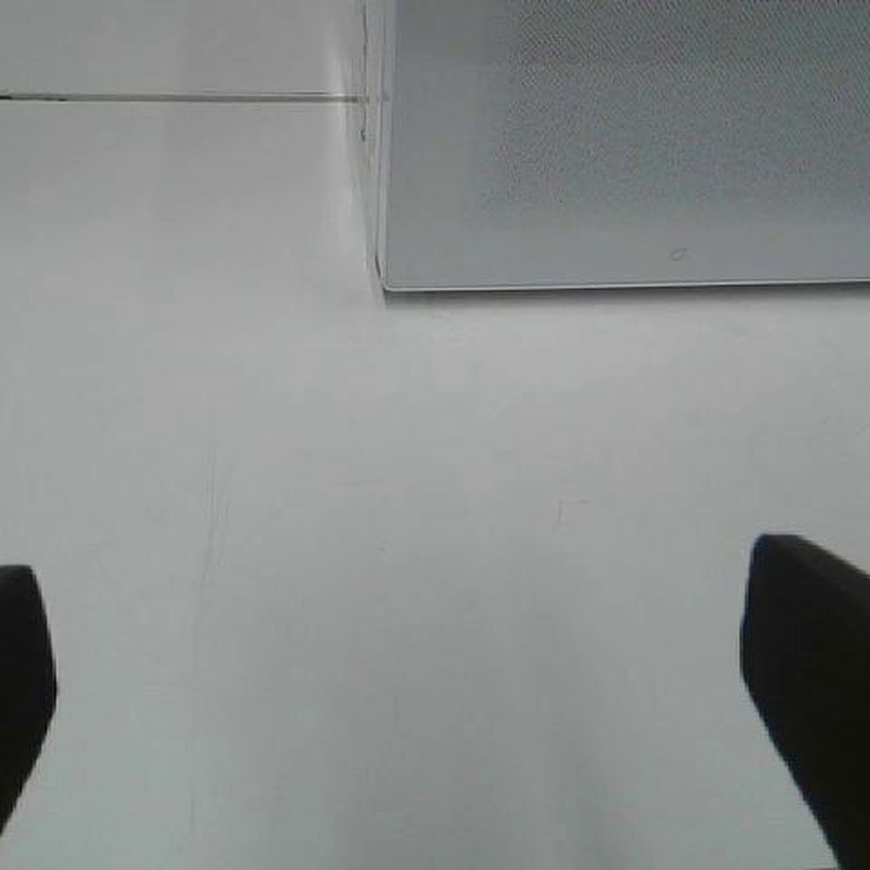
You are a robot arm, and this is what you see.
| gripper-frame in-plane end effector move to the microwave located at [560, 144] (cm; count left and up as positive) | -8.6, +3.0 |
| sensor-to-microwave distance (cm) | 45.9 |
